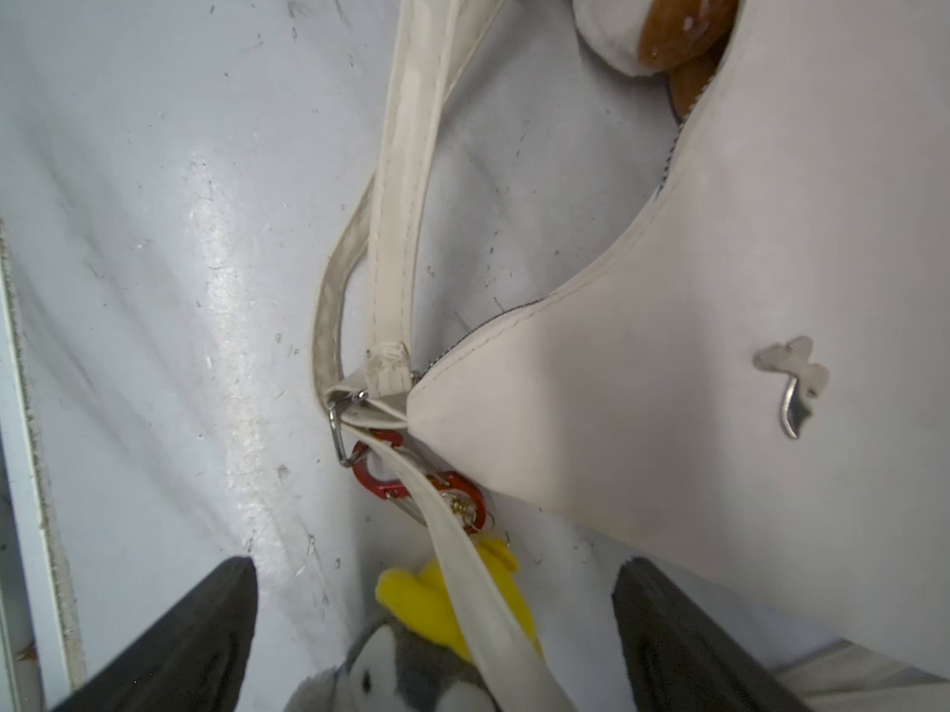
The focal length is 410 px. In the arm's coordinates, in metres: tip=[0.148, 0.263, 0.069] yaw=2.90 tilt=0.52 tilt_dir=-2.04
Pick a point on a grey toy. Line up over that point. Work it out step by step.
Grey toy: pixel (405, 676)
Going straight down, the gripper lands at: (421, 504)
Error right in the image ≈ -0.006 m
Error up in the image ≈ -0.025 m
Image right, in the arm's axes = (cos(yaw), sin(yaw)) = (cos(2.90), sin(2.90)) = (-0.971, 0.239)
Image up, in the arm's axes = (-sin(yaw), cos(yaw)) = (-0.239, -0.971)
Move = error right × image right + error up × image up = -0.006 × (-0.971, 0.239) + (-0.025) × (-0.239, -0.971) = (0.012, 0.023) m
Goal = tip + move = (0.148, 0.263) + (0.012, 0.023) = (0.160, 0.286) m
Length of the move = √(0.012² + 0.023²) = 0.026 m
Lined up before the move (within 0.02 m)? 0.026 ≥ 0.02, so no
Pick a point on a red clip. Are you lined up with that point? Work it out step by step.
Red clip: pixel (375, 475)
Going straight down, the gripper lands at: (421, 504)
Error right in the image ≈ -0.015 m
Error up in the image ≈ 0.009 m
Image right, in the arm's axes = (cos(yaw), sin(yaw)) = (cos(2.90), sin(2.90)) = (-0.971, 0.239)
Image up, in the arm's axes = (-sin(yaw), cos(yaw)) = (-0.239, -0.971)
Move = error right × image right + error up × image up = -0.015 × (-0.971, 0.239) + 0.009 × (-0.239, -0.971) = (0.012, -0.012) m
Goal = tip + move = (0.148, 0.263) + (0.012, -0.012) = (0.160, 0.251) m
Length of the move = √(0.012² + (-0.012)²) = 0.017 m
Lined up (within 0.02 m)? 0.017 < 0.02, so yes
